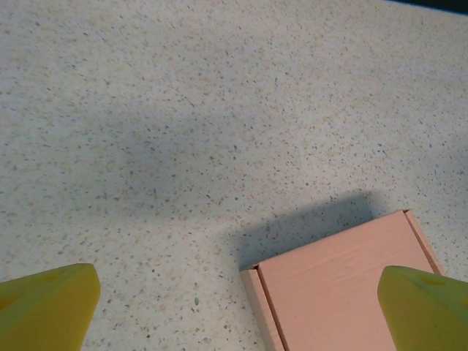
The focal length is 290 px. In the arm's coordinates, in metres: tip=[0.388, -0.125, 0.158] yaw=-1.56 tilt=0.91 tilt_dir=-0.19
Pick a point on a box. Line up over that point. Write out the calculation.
Box: pixel (312, 294)
Spot straight below the gripper: (192, 290)
Error right in the picture ≈ 0.081 m
Error up in the picture ≈ -0.002 m
Picture right, in the arm's axes = (cos(yaw), sin(yaw)) = (cos(-1.56), sin(-1.56)) = (0.011, -1.000)
Picture up, in the arm's axes = (-sin(yaw), cos(yaw)) = (1.000, 0.011)
Move = error right * picture right + error up * picture up = 0.081 * (0.011, -1.000) + (-0.002) * (1.000, 0.011) = (-0.001, -0.081) m
Goal = tip + move = (0.388, -0.125) + (-0.001, -0.081) = (0.387, -0.206) m
Length of the move = sqrt((-0.001)^2 + (-0.081)^2) = 0.081 m
Lined up before the move (within 0.02 m)? 0.081 >= 0.02, so no
